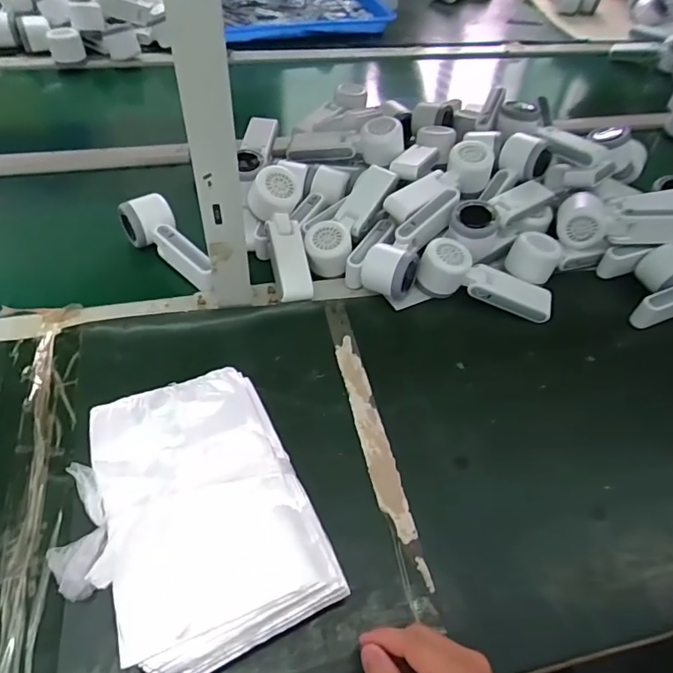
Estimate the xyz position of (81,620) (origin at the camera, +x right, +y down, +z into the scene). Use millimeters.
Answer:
(-196, 218, 392)

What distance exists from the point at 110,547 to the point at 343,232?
417 mm

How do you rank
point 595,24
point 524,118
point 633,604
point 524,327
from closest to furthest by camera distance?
point 633,604 → point 524,327 → point 524,118 → point 595,24

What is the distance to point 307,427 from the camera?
1.664ft

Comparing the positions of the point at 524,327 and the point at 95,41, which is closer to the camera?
the point at 524,327

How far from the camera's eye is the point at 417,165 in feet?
2.205

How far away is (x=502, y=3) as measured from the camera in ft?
4.491

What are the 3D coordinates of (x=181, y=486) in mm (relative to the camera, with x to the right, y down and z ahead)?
(-127, 123, 418)

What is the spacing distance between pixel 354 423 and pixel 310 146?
436mm

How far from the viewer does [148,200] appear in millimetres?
647

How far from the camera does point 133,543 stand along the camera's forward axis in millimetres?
378

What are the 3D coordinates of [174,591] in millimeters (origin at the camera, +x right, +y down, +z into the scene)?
(-117, 185, 370)

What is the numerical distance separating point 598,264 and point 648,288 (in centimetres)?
6.6

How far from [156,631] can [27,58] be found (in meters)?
1.054

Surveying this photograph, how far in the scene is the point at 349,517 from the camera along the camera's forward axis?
0.449 m

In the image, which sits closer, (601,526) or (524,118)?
(601,526)

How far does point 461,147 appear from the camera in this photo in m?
0.670

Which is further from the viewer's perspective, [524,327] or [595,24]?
[595,24]

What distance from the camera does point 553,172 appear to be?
71.3 centimetres

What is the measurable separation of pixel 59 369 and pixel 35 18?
817 mm

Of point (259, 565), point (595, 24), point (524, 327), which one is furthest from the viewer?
point (595, 24)

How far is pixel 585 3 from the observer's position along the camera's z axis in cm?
131.9

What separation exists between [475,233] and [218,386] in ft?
1.151
